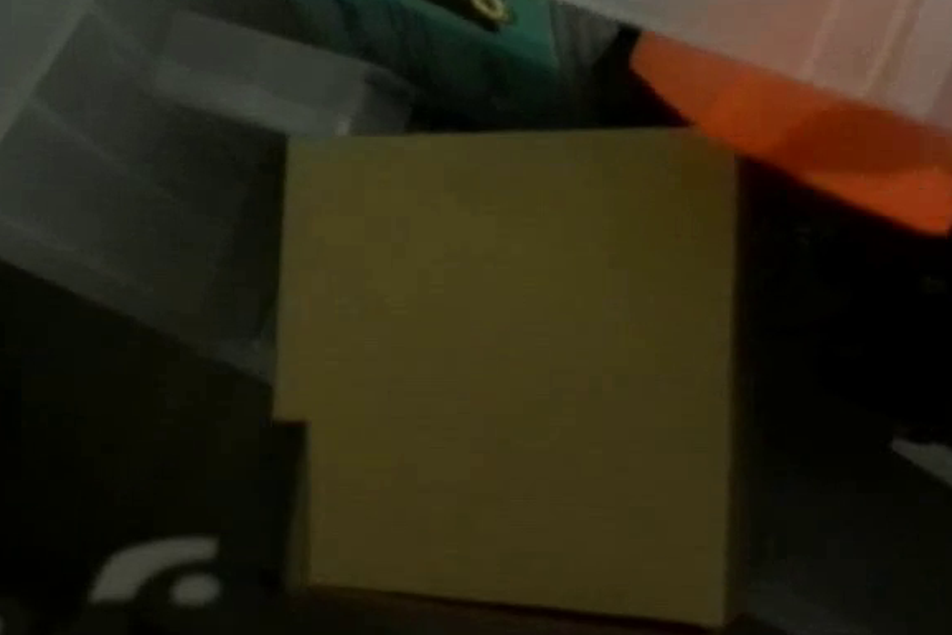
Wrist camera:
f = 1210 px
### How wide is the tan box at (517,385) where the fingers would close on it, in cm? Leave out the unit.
9.7

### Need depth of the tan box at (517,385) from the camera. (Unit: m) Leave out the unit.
0.246

